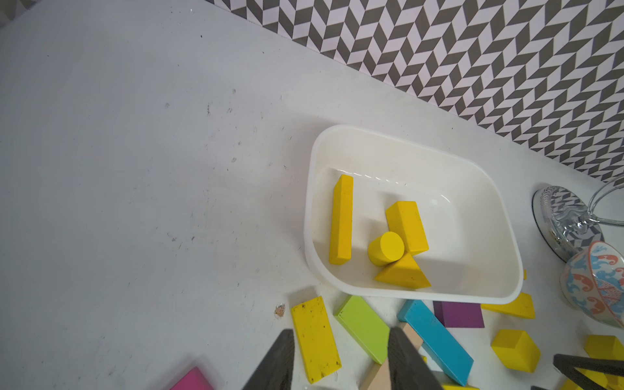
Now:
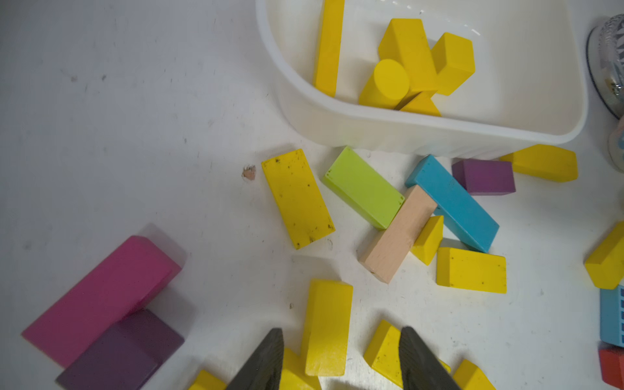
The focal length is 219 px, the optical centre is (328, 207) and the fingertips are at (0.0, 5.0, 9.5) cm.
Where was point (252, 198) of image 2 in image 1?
[280, 331]
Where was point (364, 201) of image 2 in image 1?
[365, 339]
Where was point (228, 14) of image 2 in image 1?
[279, 191]
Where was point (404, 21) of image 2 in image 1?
[405, 203]
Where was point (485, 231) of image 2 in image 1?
[462, 366]
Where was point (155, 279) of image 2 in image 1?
out of view
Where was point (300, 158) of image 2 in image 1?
[320, 304]
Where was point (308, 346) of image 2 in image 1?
out of view
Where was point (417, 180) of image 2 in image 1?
[407, 318]
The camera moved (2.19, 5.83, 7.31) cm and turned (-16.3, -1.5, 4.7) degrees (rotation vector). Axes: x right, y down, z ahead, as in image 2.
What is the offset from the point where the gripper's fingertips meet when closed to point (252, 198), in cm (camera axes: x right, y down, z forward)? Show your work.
Match in image 1: (280, 331)
Lens distortion: small, but non-square pixels can throw off triangulation
Depth ≈ 16.2 cm
Right of the camera = (x − centre x) × depth ÷ focal length = (252 − 328) × 16.2 ÷ 219 = -5.6 cm
Down from the camera = (y − centre y) × depth ÷ focal length = (198 − 207) × 16.2 ÷ 219 = -0.7 cm
From the fingertips = (right, down, depth) − fingertips = (-5.6, -0.7, 16.2) − (0.0, 5.0, 9.5) = (-5.6, -5.7, 6.7) cm
Between the fingers? no
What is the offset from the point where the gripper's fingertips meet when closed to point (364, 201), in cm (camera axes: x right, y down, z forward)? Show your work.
Match in image 1: (365, 339)
Lens distortion: small, but non-square pixels can throw off triangulation
Depth ≈ 17.2 cm
Right of the camera = (x − centre x) × depth ÷ focal length = (364 − 328) × 17.2 ÷ 219 = 2.8 cm
Down from the camera = (y − centre y) × depth ÷ focal length = (201 − 207) × 17.2 ÷ 219 = -0.5 cm
From the fingertips = (right, down, depth) − fingertips = (2.8, -0.5, 17.2) − (0.0, 5.0, 9.5) = (2.8, -5.5, 7.7) cm
Between the fingers? no
